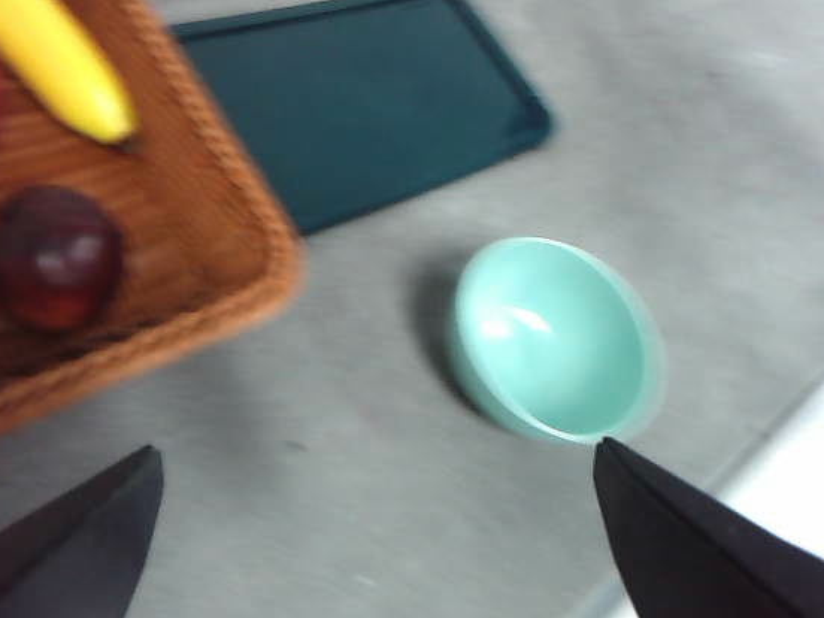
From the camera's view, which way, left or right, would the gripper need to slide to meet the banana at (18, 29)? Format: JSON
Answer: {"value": "left"}
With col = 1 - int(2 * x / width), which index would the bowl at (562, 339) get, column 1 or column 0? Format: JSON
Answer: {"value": "column 0"}
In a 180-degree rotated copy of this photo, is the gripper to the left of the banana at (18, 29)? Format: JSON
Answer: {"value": "yes"}
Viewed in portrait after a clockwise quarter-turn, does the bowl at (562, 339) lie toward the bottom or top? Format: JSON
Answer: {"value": "bottom"}
